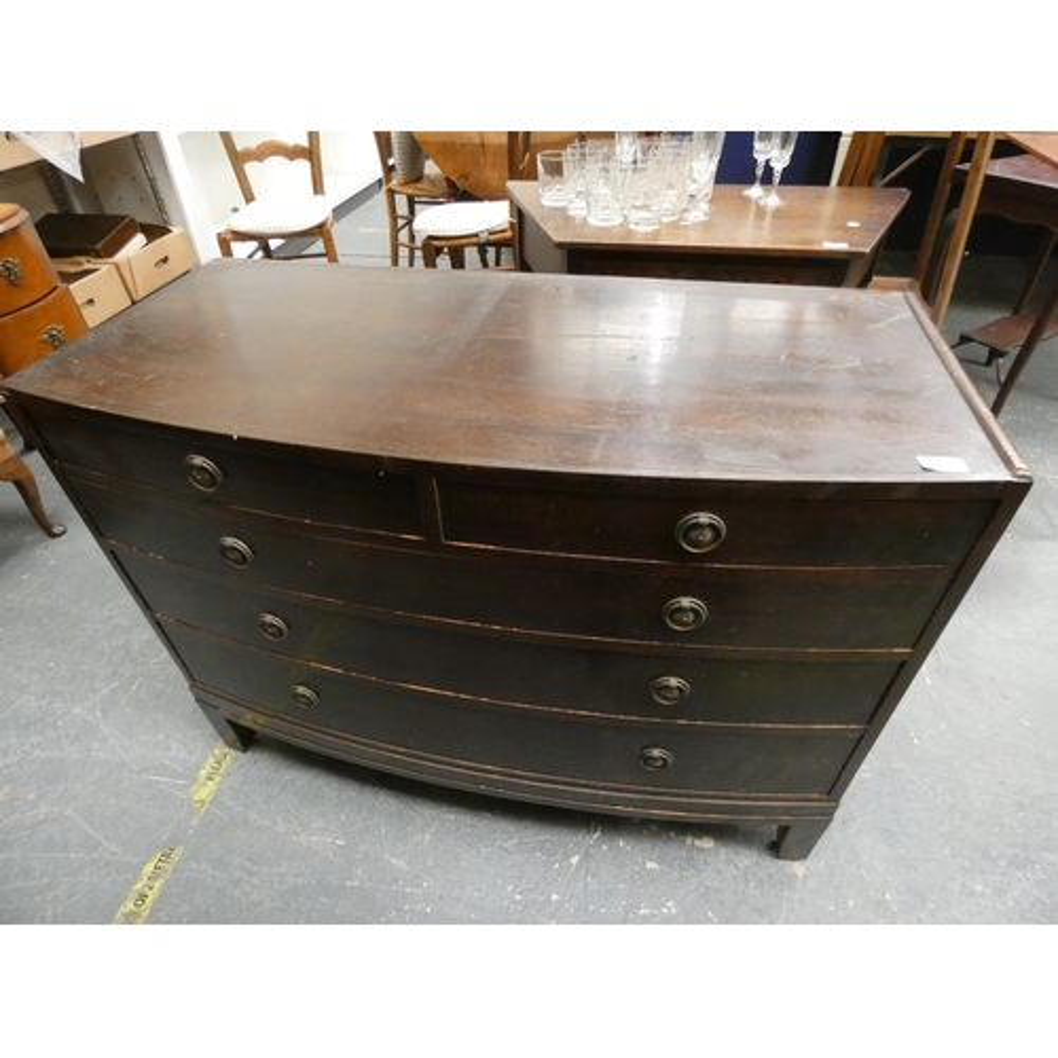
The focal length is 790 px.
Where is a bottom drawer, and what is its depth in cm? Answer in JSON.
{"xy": [523, 731], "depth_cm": 112.3}
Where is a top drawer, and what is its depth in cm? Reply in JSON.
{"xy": [714, 525], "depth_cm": 83.6}
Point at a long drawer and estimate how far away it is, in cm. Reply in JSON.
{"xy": [527, 587], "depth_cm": 94.0}
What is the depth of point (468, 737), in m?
1.165
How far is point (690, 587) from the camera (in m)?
0.899
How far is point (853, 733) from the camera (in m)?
1.023
